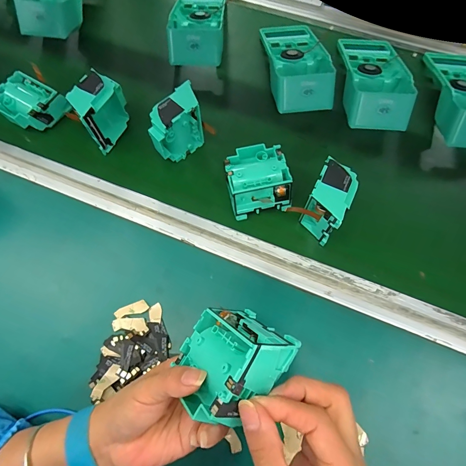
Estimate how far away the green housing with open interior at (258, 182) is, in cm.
38.8
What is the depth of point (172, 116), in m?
0.382
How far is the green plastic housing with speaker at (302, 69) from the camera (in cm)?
45.8
